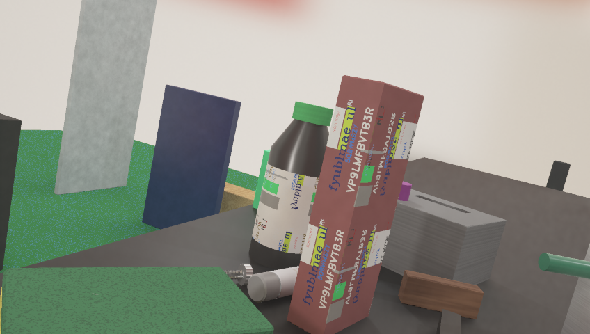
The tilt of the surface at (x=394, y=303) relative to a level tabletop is 0°.
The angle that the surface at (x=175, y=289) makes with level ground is 0°.
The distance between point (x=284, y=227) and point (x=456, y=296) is 13.4 centimetres.
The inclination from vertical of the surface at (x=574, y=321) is 0°.
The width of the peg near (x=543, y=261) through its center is 1.0 centimetres.
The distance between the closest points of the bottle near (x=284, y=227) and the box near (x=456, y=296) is 6.9 centimetres.
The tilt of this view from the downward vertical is 81°.
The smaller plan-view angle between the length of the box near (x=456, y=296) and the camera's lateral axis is 2°.
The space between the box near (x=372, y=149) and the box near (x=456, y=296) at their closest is 4.5 centimetres.
